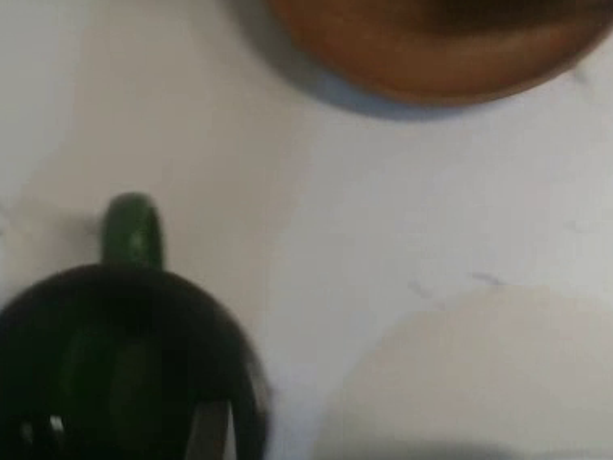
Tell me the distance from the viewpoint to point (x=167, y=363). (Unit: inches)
It's roughly 12.0 in from the lens.
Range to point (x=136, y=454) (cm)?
Roughly 30.6 cm from the viewpoint.
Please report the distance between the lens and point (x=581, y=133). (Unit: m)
It's about 0.358 m away.
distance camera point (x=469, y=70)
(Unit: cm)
Around 34.7 cm.
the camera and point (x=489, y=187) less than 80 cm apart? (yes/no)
Yes
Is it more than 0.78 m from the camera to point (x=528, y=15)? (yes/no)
No
